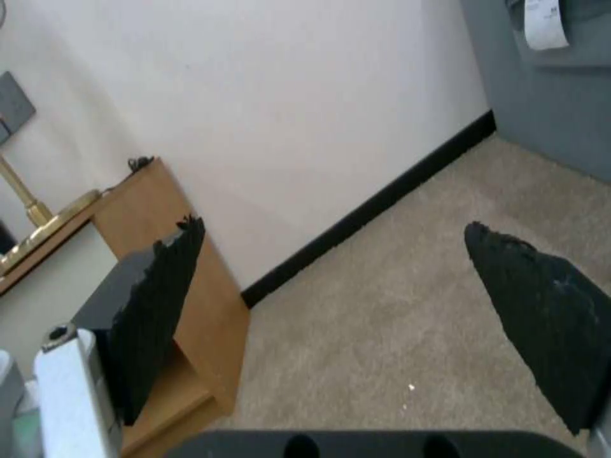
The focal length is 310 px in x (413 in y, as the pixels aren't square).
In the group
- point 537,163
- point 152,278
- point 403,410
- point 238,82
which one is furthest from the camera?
point 238,82

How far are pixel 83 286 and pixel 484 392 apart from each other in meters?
0.701

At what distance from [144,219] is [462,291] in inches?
26.02

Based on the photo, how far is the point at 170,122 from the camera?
84.1 cm

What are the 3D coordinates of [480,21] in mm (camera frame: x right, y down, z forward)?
(398, -357, 695)

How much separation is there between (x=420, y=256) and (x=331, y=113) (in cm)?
37.0

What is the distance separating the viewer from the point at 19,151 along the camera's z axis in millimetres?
853

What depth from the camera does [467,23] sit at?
0.763 meters

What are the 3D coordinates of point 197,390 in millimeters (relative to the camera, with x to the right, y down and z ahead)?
(-246, 275, 707)

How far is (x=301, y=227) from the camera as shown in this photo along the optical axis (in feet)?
3.057

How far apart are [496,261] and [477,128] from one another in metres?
0.893

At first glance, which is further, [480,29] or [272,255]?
[272,255]

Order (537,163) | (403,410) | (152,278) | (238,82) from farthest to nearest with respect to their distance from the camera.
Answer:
(238,82)
(537,163)
(403,410)
(152,278)

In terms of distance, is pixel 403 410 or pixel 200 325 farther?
pixel 200 325

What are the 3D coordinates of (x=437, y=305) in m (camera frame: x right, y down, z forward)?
(0.245, 0.103, 0.571)

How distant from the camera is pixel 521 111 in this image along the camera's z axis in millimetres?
672

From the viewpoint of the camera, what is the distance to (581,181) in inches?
22.35

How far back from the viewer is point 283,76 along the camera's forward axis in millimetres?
812

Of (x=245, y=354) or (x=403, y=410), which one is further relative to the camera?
(x=245, y=354)

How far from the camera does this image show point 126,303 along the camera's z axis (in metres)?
0.074

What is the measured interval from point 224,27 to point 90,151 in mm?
461

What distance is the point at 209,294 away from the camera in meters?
0.806

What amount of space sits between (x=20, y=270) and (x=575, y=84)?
0.992 meters
